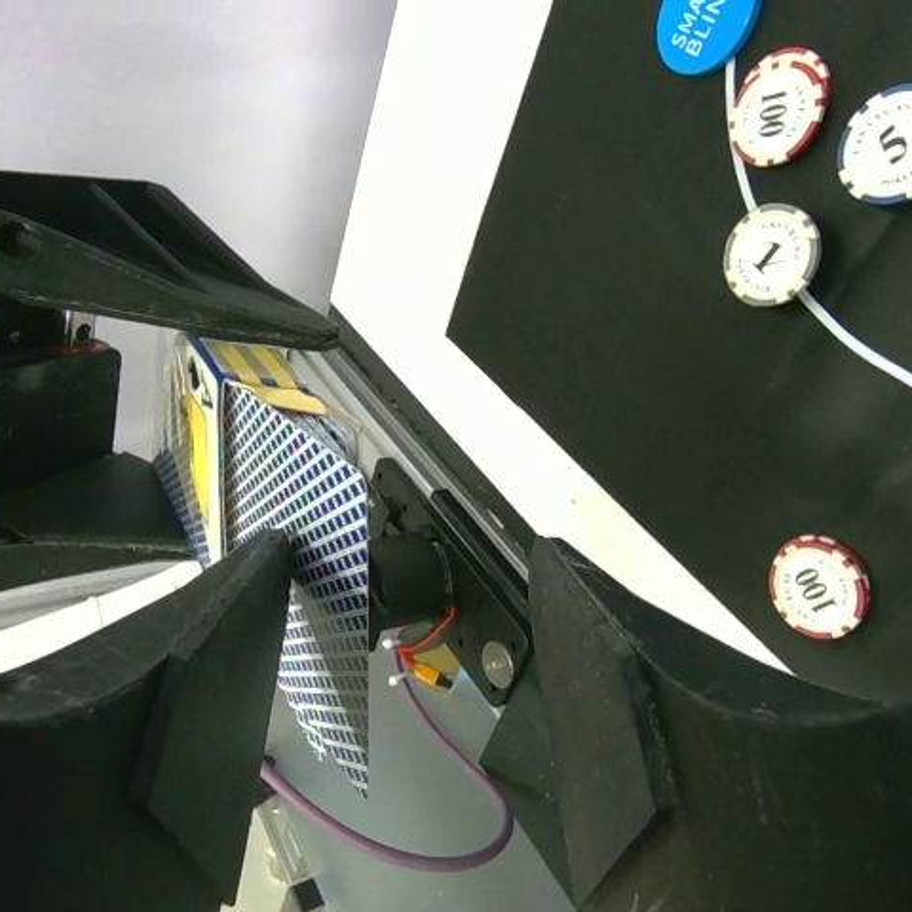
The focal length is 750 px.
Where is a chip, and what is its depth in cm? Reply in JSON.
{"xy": [819, 578], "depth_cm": 30.3}
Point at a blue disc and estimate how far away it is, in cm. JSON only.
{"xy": [702, 33], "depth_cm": 32.6}
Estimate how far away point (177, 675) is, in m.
0.08
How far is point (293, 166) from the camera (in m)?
0.62
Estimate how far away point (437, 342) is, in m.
0.53
